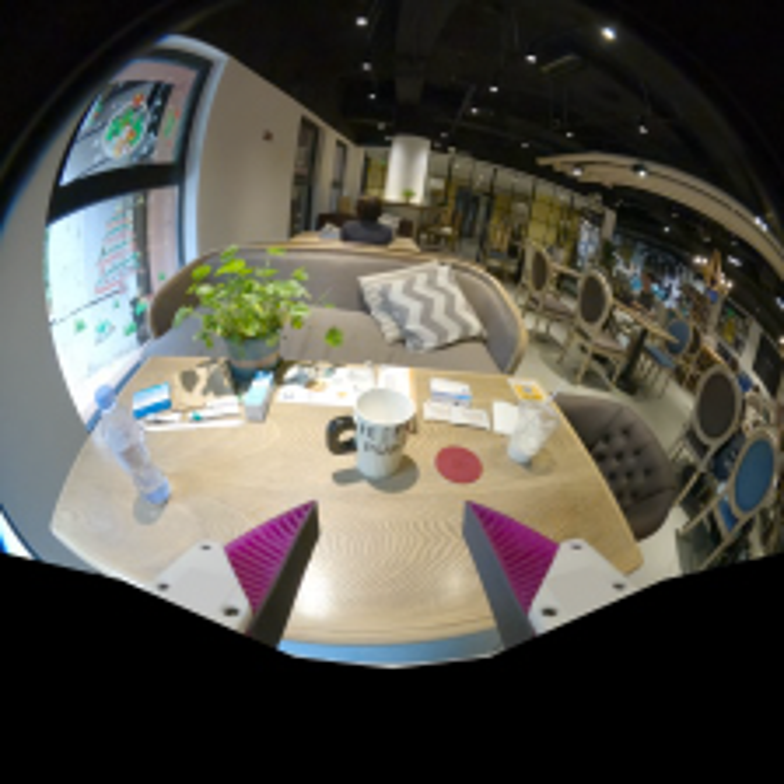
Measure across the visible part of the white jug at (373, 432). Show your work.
Actual span ≈ 11.6 cm
Opposite edges: (353, 452), (405, 401)
Span in pixels = √((405 - 353)² + (452 - 401)²) = 73 px
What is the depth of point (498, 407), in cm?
70.4
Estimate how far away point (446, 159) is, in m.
4.625
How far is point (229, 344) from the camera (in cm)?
58.7
